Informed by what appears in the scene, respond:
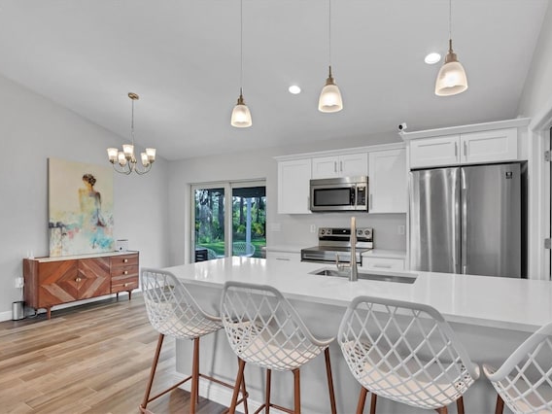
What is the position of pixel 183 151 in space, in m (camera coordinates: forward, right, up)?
(5.86, -1.64, 0.99)

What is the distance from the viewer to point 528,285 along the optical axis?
175cm

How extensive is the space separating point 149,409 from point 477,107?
4.05 m

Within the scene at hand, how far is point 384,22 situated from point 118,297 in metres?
5.08

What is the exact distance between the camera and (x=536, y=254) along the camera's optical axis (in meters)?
2.58

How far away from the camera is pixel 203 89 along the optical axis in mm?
3889

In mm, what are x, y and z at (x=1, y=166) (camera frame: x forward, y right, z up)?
(4173, -3409, 502)

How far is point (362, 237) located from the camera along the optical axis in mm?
4356

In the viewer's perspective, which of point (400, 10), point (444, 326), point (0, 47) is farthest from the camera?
point (0, 47)

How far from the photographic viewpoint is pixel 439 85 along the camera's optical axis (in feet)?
5.44

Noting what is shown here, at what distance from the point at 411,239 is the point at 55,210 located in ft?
15.1

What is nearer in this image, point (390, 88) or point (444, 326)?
point (444, 326)

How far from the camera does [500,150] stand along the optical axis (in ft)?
9.70

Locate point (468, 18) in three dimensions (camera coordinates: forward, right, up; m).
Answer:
(2.45, 1.45, 1.42)

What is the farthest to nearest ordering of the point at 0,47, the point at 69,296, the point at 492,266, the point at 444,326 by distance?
the point at 69,296 > the point at 0,47 > the point at 492,266 > the point at 444,326

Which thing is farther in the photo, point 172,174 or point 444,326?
point 172,174

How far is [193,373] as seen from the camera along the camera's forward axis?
1.98m

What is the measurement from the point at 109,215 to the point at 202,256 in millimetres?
1762

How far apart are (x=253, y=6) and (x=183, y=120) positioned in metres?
2.45

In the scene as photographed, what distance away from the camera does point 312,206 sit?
4.36 metres

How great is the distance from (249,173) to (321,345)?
13.6 ft

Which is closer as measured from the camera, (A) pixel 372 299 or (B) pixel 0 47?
(A) pixel 372 299

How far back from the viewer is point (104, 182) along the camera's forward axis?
5.18 m
